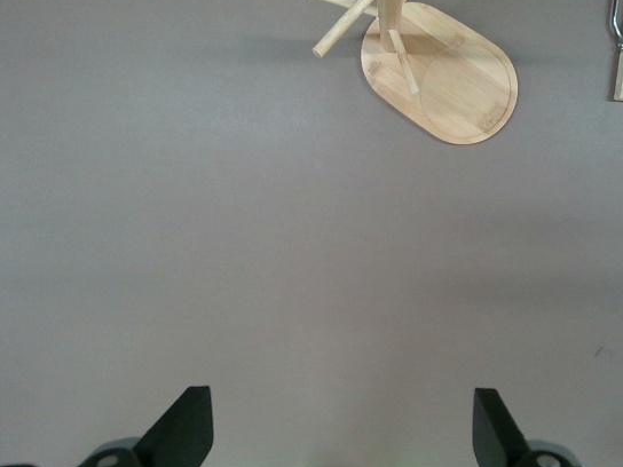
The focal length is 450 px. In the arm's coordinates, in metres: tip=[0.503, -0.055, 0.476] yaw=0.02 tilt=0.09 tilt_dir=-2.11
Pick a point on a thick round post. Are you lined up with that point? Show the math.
Thick round post: pixel (387, 1)
Spot straight below the gripper: (378, 235)
Offset right in the image ≈ 0.020 m
Offset up in the image ≈ 0.236 m
Image right, in the arm's axes = (cos(yaw), sin(yaw)) = (cos(0.02), sin(0.02)) = (1.000, 0.020)
Image up, in the arm's axes = (-sin(yaw), cos(yaw)) = (-0.020, 1.000)
Move = offset right × image right + offset up × image up = 0.020 × (1.000, 0.020) + 0.236 × (-0.020, 1.000) = (0.015, 0.236) m
New position = tip + move = (0.503, -0.055) + (0.015, 0.236) = (0.518, 0.181) m
Length of the move = √(0.015² + 0.236²) = 0.236 m
Lined up (within 0.02 m)? 0.236 ≥ 0.02, so no
